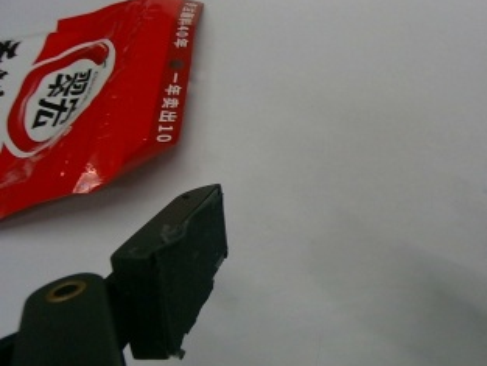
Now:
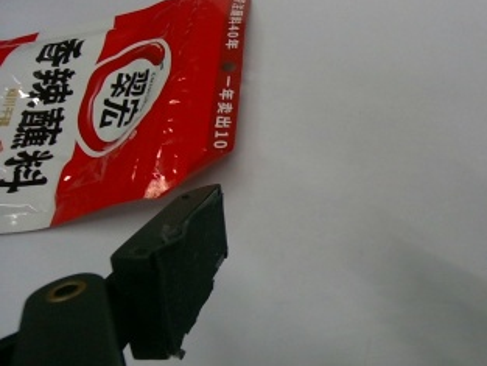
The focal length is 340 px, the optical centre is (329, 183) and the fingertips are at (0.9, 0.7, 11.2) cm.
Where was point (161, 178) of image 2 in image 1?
[93, 173]
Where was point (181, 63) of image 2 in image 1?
[125, 61]
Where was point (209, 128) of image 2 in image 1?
[152, 122]
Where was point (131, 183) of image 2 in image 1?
[60, 180]
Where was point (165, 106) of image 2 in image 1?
[105, 102]
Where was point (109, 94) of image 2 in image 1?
[46, 94]
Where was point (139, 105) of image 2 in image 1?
[77, 103]
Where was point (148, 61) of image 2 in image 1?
[91, 61]
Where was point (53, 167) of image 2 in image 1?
out of view
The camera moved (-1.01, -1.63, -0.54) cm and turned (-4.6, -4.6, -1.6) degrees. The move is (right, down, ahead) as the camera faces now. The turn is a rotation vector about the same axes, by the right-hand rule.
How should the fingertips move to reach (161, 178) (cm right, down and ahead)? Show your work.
Same point in image 1: (93, 173)
Lens distortion: small
Without the rotation = (93, 173) rotated by (4.6, 4.6, 1.6) degrees = (131, 141)
Disparity in y = 141 − 178 = -37 px
Pixels from centre = 141 − 183 = -42 px
Depth = (focal length × move down − pixels from centre × move ahead) ÷ disparity = (340 × (-1.63) − (-42) × (-0.54)) ÷ (-37) = (-554.2 − 22.68) ÷ (-37) = -576.88 ÷ (-37) = 15.6 cm
Right of the camera = (x − centre x) × depth ÷ focal length = (161 − 329) × 15.6 ÷ 340 = -7.7 cm
Down from the camera = (y − centre y) × depth ÷ focal length = (178 − 183) × 15.6 ÷ 340 = -0.2 cm
From the fingertips = (right, down, depth) − fingertips = (-7.7, -0.2, 15.6) − (0.9, 0.7, 11.2) = (-8.6, -0.9, 4.4) cm
Between the fingers? no
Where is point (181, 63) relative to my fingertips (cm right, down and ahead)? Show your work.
Same point in image 1: (125, 61)
Lens distortion: small
Without the rotation = (125, 61) rotated by (4.6, 4.6, 1.6) degrees = (158, 30)
Disparity in y = 30 − 63 = -33 px
Pixels from centre = 30 − 183 = -153 px
Depth = (focal length × move down − pixels from centre × move ahead) ÷ disparity = (340 × (-1.63) − (-153) × (-0.54)) ÷ (-33) = (-554.2 − 82.62) ÷ (-33) = -636.82 ÷ (-33) = 19.3 cm
Right of the camera = (x − centre x) × depth ÷ focal length = (181 − 329) × 19.3 ÷ 340 = -8.4 cm
Down from the camera = (y − centre y) × depth ÷ focal length = (63 − 183) × 19.3 ÷ 340 = -6.8 cm
From the fingertips = (right, down, depth) − fingertips = (-8.4, -6.8, 19.3) − (0.9, 0.7, 11.2) = (-9.3, -7.5, 8.1) cm
Between the fingers? no
